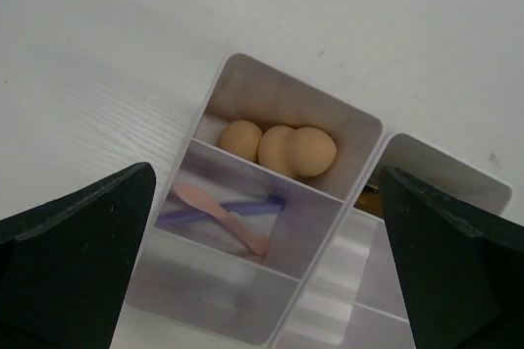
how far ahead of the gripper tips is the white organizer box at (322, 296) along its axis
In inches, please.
Close to 0.5 inches.
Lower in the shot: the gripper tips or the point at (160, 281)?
In the shot, the point at (160, 281) appears lower than the gripper tips.
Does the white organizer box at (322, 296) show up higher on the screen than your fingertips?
No.
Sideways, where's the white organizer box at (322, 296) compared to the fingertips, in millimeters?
For the white organizer box at (322, 296): 40 millimeters right.
